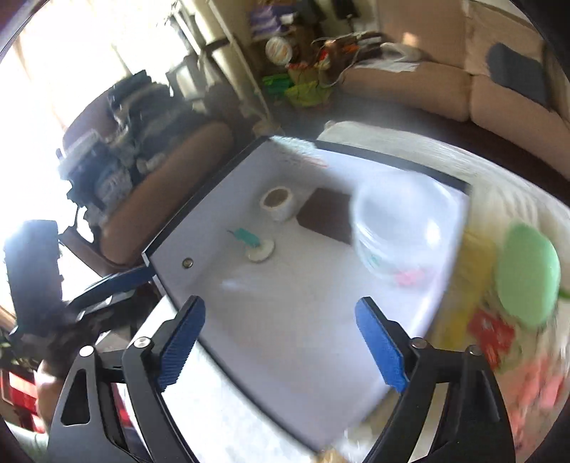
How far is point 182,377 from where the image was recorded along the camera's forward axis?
0.888 feet

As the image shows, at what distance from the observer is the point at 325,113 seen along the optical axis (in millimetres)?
1103

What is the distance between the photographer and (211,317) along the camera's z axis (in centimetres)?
32.0

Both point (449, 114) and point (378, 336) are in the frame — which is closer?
point (378, 336)

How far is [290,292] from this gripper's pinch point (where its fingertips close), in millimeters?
176

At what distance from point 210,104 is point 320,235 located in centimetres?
74.6

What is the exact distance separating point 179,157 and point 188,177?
0.09 metres

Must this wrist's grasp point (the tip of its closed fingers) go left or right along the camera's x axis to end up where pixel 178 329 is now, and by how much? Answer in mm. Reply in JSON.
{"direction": "left", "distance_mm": 45}

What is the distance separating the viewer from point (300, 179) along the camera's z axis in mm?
387

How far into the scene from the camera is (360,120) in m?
0.92

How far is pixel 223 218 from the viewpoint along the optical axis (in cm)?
36.9

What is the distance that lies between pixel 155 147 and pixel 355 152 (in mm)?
802

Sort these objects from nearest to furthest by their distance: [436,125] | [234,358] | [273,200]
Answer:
[234,358], [273,200], [436,125]

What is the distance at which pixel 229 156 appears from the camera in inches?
33.25

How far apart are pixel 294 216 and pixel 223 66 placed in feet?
4.63

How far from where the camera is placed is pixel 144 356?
2.49 inches

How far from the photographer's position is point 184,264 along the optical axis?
1.121ft

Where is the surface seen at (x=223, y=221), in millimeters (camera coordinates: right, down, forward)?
(-97, -28, 372)

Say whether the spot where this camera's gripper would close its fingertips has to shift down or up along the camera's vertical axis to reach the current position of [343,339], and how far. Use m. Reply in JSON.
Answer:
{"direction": "down", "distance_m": 0.087}

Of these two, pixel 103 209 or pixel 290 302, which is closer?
pixel 290 302

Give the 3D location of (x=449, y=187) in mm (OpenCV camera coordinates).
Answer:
(173, -51, 172)

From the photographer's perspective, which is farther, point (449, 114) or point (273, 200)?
point (449, 114)

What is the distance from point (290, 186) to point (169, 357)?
0.38m

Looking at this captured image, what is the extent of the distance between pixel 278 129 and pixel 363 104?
487 millimetres

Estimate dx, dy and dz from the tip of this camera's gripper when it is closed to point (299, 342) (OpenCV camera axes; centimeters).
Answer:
(2.4, 9.6, 12.6)

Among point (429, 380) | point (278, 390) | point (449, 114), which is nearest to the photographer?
point (429, 380)

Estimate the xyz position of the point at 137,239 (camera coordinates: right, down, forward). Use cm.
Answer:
(-52.6, 0.7, 69.3)
